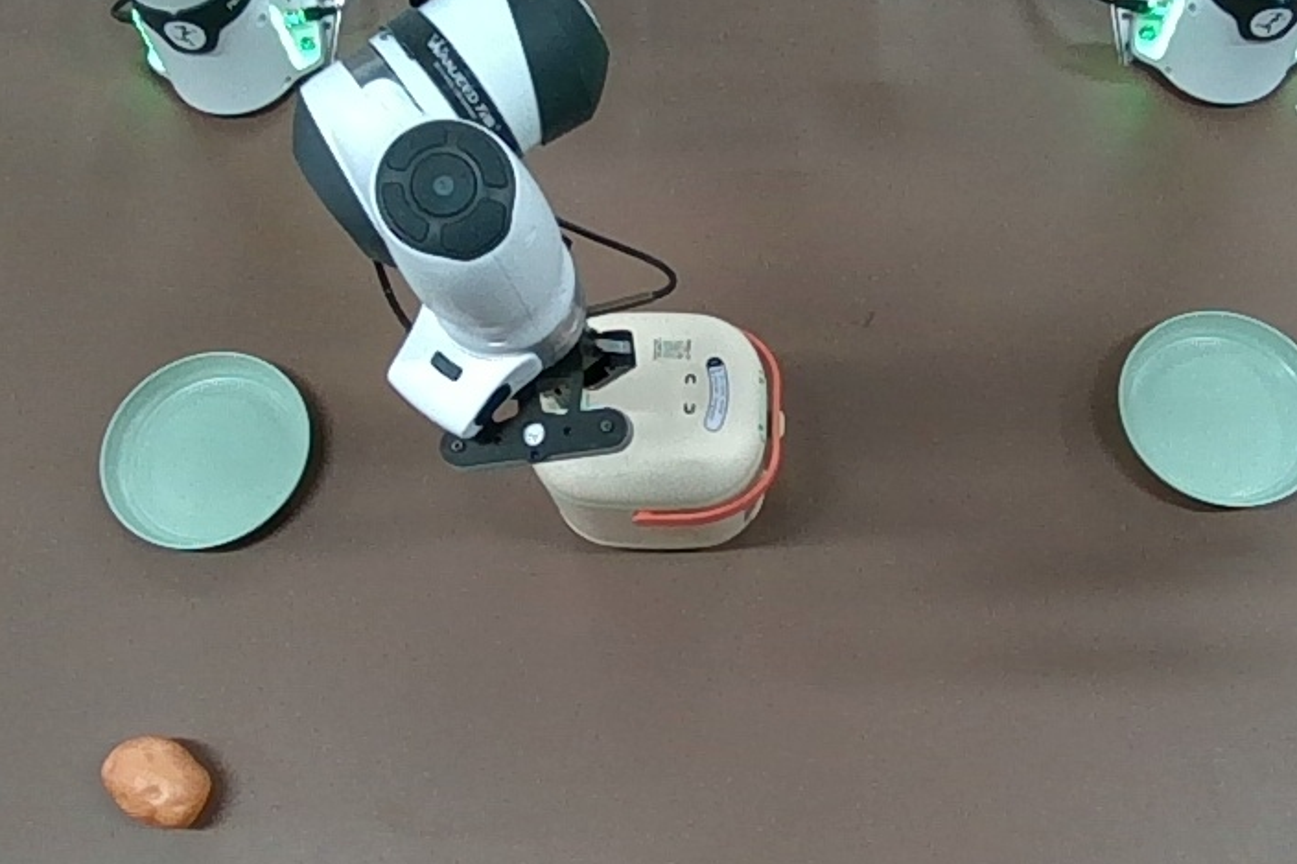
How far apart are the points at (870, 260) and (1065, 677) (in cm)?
45.0
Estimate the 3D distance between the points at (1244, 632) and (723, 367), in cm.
52.8
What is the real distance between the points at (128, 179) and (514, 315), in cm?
82.6
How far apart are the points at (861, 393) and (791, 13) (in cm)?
45.3
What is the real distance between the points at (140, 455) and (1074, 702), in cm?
89.2
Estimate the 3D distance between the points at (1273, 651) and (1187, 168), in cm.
50.5
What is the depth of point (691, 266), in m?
1.219
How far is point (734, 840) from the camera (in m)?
1.027
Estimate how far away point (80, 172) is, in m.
1.274
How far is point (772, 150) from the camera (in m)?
1.257
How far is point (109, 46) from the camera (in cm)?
132.6
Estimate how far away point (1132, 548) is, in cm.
110.9
